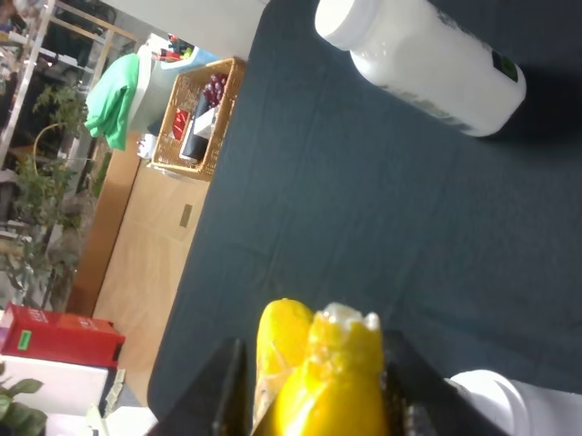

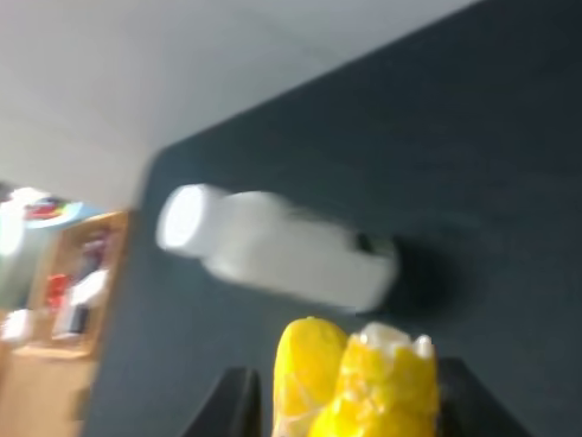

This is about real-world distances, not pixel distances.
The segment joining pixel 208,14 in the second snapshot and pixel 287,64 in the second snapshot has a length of 0.3 feet.
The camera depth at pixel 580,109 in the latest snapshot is 1.4 feet.
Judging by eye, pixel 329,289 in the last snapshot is 1.5 feet from the camera.
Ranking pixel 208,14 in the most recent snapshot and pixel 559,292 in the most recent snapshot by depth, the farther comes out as pixel 208,14 in the most recent snapshot.
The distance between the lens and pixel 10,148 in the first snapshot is 11.0 feet.
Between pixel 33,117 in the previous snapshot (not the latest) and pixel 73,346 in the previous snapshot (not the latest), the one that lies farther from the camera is pixel 33,117 in the previous snapshot (not the latest).
